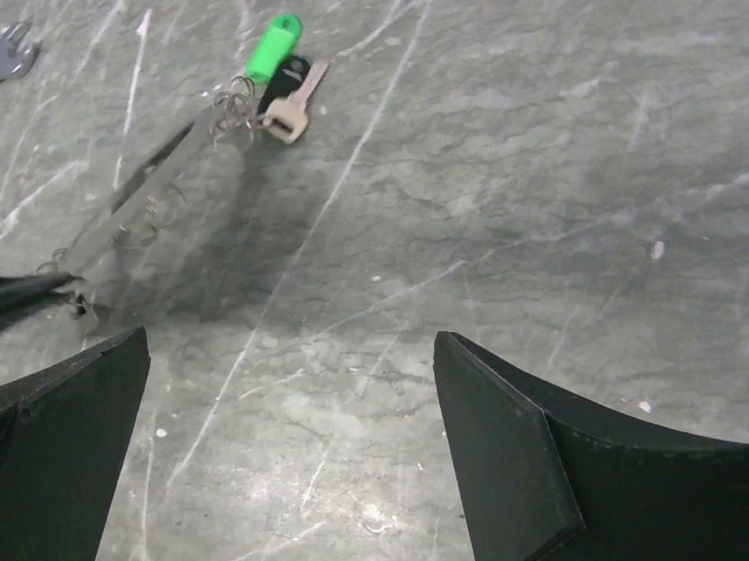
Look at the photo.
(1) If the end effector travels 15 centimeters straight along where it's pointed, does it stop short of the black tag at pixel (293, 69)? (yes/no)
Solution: Yes
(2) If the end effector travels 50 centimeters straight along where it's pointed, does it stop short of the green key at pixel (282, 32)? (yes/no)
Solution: No
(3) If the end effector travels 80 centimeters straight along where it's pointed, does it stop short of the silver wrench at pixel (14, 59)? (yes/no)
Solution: No
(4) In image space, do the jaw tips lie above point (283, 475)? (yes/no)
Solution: Yes
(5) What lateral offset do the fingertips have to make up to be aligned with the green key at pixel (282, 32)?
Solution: Left by 13 millimeters
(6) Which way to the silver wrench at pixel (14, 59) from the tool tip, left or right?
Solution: Left
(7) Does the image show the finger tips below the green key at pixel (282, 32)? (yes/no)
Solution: Yes
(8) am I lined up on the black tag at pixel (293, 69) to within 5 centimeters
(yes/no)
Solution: Yes
